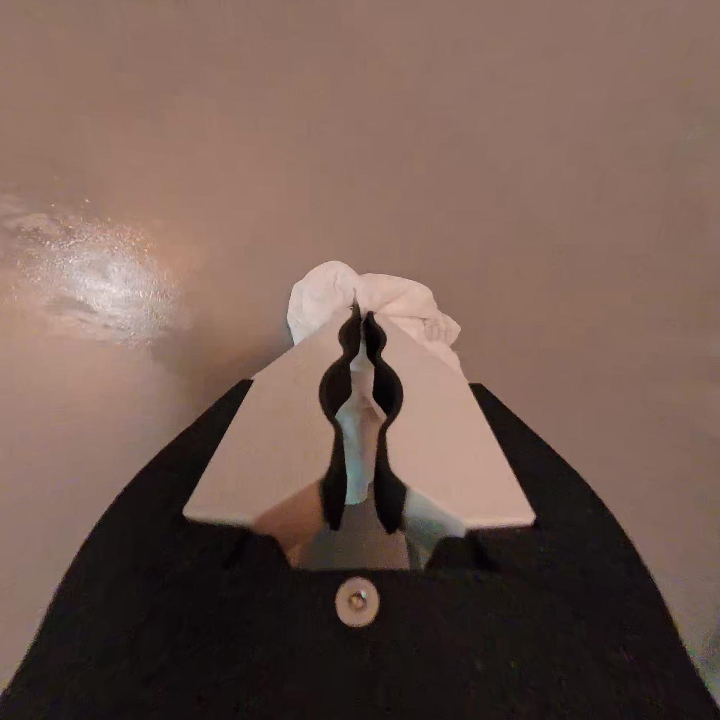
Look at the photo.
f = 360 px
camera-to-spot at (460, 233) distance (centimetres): 17.6
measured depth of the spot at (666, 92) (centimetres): 24.3
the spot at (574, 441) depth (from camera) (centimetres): 22.2
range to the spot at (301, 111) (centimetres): 14.0
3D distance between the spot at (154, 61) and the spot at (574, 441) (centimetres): 26.8
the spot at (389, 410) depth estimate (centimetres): 10.2
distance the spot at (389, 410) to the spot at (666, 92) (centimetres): 31.5
